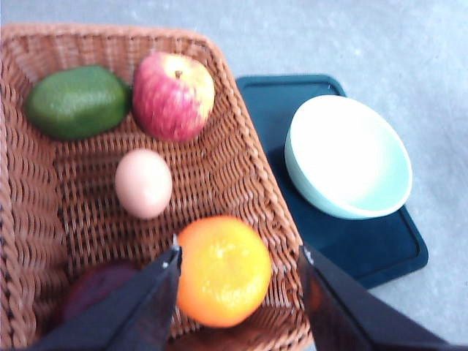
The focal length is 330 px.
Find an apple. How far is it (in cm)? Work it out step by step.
Position in the image: (172, 84)
Opposite edges: (168, 140), (177, 54)
Size in the image = √((177 - 168)² + (140 - 54)²) = 86 px
Physical size ≈ 7.6 cm
Depth = focal length · physical size / size in the image = 330 · 7.6 / 86 = 29.2 cm
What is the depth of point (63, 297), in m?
0.20
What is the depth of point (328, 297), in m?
0.09
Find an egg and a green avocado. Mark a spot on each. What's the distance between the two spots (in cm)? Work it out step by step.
Egg: pixel (143, 180), depth ≈ 25.7 cm
Green avocado: pixel (75, 104), depth ≈ 25.6 cm
Gap in the image plane ≈ 7.8 cm
Depth gap = 25.7 - 25.6 = 0.1 cm
Straight-line distance = √(gap in the image plane² + depth gap²) = √(7.8² + 0.1²) = 7.8 cm
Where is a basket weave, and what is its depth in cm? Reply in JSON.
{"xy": [63, 222], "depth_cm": 25.9}
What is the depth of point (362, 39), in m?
0.55
